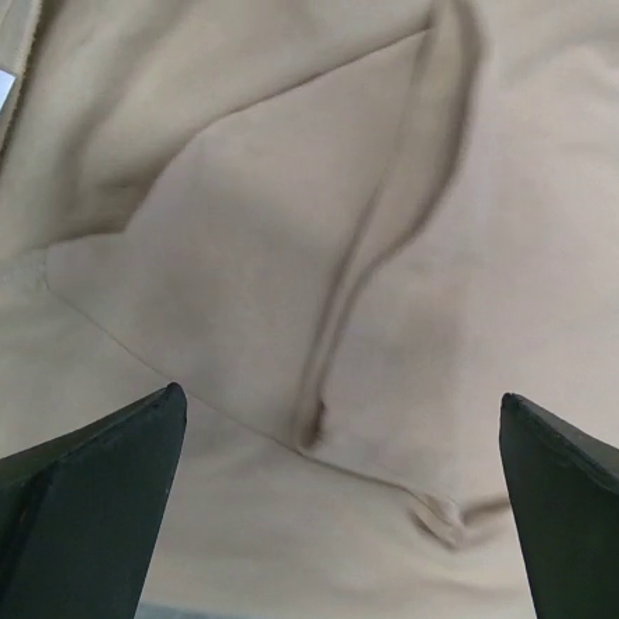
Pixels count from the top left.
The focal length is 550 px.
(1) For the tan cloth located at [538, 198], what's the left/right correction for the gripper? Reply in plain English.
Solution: Approximately 7.9 cm to the right.
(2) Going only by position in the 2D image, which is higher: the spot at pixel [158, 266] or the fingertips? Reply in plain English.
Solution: In the 2D image, the spot at pixel [158, 266] appears higher than the fingertips.
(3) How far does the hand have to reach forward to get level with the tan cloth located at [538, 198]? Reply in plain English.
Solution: Looks like 11.1 cm.
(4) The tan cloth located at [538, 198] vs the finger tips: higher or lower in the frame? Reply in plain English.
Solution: In the frame, the tan cloth located at [538, 198] appears higher than the finger tips.
